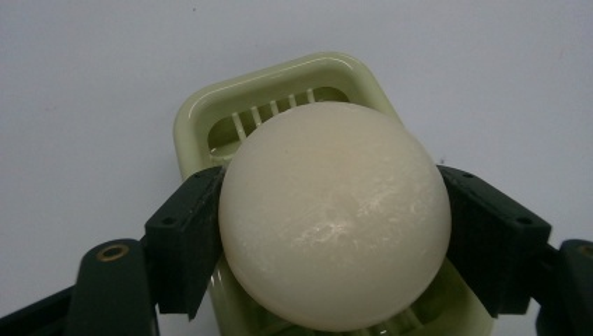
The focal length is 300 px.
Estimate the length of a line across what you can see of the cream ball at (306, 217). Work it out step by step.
Real span ≈ 6.1 cm
Edges: (220, 217), (449, 217)
Apparent span = 449 - 220 = 229 px
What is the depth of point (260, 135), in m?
0.088
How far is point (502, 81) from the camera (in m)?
0.160
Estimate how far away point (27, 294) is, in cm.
12.6
